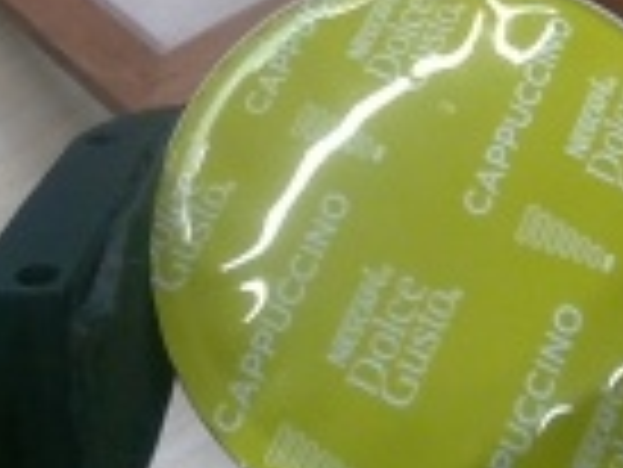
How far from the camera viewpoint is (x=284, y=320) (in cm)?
8.5

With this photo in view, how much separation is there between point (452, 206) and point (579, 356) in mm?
16

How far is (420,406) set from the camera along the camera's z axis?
0.273 feet

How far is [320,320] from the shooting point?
8.5cm

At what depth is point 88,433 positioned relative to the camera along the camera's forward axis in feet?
0.240

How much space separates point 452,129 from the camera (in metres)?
0.085

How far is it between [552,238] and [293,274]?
22 millimetres

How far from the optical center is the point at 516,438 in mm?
83

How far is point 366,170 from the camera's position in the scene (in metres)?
0.085

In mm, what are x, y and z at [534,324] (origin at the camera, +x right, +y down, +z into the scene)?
(19, 7, 83)

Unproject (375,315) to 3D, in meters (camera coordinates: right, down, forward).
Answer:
(0.005, 0.007, 0.084)

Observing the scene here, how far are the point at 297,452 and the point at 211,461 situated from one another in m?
0.159

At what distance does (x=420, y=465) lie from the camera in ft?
0.272

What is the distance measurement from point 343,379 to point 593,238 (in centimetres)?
2.4

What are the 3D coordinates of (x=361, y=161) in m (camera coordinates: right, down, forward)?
(0.004, -0.006, 0.086)

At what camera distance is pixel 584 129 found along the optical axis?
85 millimetres
